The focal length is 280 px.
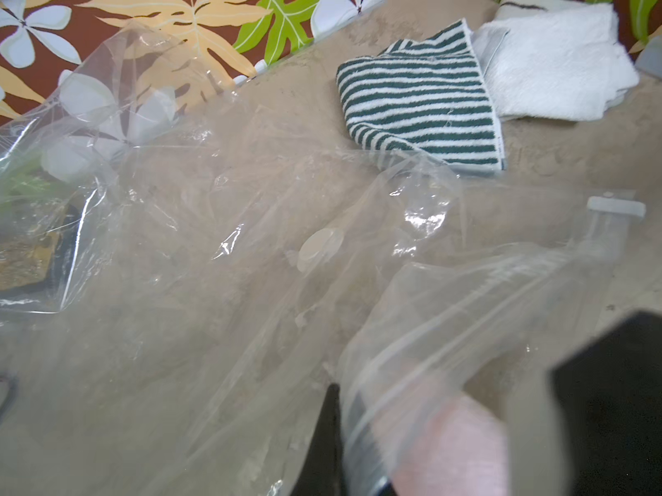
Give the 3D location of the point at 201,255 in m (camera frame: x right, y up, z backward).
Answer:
(-0.162, -0.008, -0.359)

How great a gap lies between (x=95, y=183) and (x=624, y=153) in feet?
2.408

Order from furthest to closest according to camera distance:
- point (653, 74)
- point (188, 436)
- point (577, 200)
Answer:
1. point (653, 74)
2. point (577, 200)
3. point (188, 436)

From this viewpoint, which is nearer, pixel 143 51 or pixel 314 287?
pixel 314 287

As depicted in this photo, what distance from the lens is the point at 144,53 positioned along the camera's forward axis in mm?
426

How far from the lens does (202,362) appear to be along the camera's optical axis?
304 millimetres

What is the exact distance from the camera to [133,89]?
1.468ft

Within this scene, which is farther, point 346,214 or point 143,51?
point 143,51

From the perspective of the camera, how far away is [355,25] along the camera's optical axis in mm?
520

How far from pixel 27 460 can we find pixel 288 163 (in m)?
0.405

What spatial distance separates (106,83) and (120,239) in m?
0.226

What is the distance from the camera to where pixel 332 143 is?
403mm

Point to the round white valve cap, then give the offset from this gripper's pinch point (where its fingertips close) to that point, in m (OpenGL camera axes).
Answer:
(317, 249), offset (-0.021, 0.048, -0.241)

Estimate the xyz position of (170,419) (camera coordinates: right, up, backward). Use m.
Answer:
(-0.158, -0.159, -0.286)

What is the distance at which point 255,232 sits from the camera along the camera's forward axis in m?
0.360

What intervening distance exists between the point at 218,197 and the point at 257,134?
115 millimetres

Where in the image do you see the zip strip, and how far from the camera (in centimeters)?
(616,206), 29.9 centimeters

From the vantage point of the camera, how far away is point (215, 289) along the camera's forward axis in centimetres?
33.7

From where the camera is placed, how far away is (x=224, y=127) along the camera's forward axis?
453 mm
